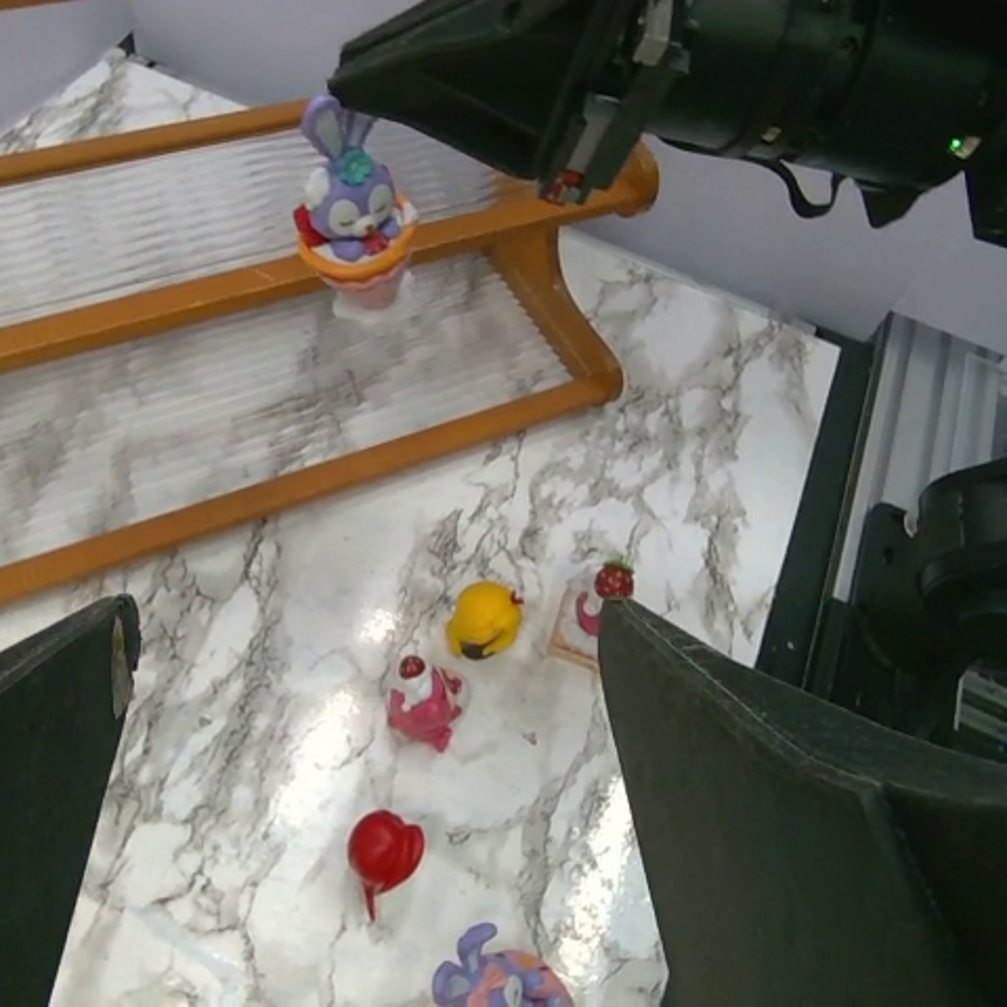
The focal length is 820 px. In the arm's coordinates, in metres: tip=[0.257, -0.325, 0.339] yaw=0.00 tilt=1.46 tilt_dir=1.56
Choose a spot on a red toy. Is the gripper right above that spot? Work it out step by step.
Red toy: pixel (387, 844)
Where the gripper would land: (333, 898)
Offset right in the picture ≈ 0.023 m
Offset up in the picture ≈ 0.017 m
Picture right, in the arm's axes = (cos(yaw), sin(yaw)) = (cos(0.00), sin(0.00)) = (1.000, 0.000)
Picture up, in the arm's axes = (-sin(yaw), cos(yaw)) = (0.000, 1.000)
Move = offset right × picture right + offset up × picture up = 0.023 × (1.000, 0.000) + 0.017 × (0.000, 1.000) = (0.023, 0.017) m
Target = tip + move = (0.257, -0.325) + (0.023, 0.017) = (0.280, -0.308) m
Length of the move = √(0.023² + 0.017²) = 0.029 m
Lined up (within 0.02 m)? 0.029 ≥ 0.02, so no
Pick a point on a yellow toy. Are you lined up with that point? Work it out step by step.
Yellow toy: pixel (485, 624)
Where the gripper would land: (333, 898)
Offset right in the picture ≈ 0.076 m
Offset up in the picture ≈ 0.131 m
Picture right, in the arm's axes = (cos(yaw), sin(yaw)) = (cos(0.00), sin(0.00)) = (1.000, 0.000)
Picture up, in the arm's axes = (-sin(yaw), cos(yaw)) = (0.000, 1.000)
Move = offset right × picture right + offset up × picture up = 0.076 × (1.000, 0.000) + 0.131 × (0.000, 1.000) = (0.076, 0.131) m
Target = tip + move = (0.257, -0.325) + (0.076, 0.131) = (0.333, -0.194) m
Length of the move = √(0.076² + 0.131²) = 0.151 m
Lined up (within 0.02 m)? 0.151 ≥ 0.02, so no
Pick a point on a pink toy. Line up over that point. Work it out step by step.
Pink toy: pixel (424, 708)
Where the gripper would land: (333, 898)
Offset right in the picture ≈ 0.042 m
Offset up in the picture ≈ 0.082 m
Picture right, in the arm's axes = (cos(yaw), sin(yaw)) = (cos(0.00), sin(0.00)) = (1.000, 0.000)
Picture up, in the arm's axes = (-sin(yaw), cos(yaw)) = (0.000, 1.000)
Move = offset right × picture right + offset up × picture up = 0.042 × (1.000, 0.000) + 0.082 × (0.000, 1.000) = (0.042, 0.082) m
Target = tip + move = (0.257, -0.325) + (0.042, 0.082) = (0.299, -0.243) m
Length of the move = √(0.042² + 0.082²) = 0.092 m
Lined up before moving (within 0.02 m)? 0.092 ≥ 0.02, so no
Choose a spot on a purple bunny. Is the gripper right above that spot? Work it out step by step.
Purple bunny: pixel (349, 194)
Where the gripper would land: (333, 898)
Offset right in the picture ≈ -0.008 m
Offset up in the picture ≈ 0.218 m
Picture right, in the arm's axes = (cos(yaw), sin(yaw)) = (cos(0.00), sin(0.00)) = (1.000, 0.000)
Picture up, in the arm's axes = (-sin(yaw), cos(yaw)) = (0.000, 1.000)
Move = offset right × picture right + offset up × picture up = -0.008 × (1.000, 0.000) + 0.218 × (0.000, 1.000) = (-0.008, 0.218) m
Target = tip + move = (0.257, -0.325) + (-0.008, 0.218) = (0.249, -0.107) m
Length of the move = √((-0.008)² + 0.218²) = 0.218 m
Lined up (within 0.02 m)? 0.218 ≥ 0.02, so no
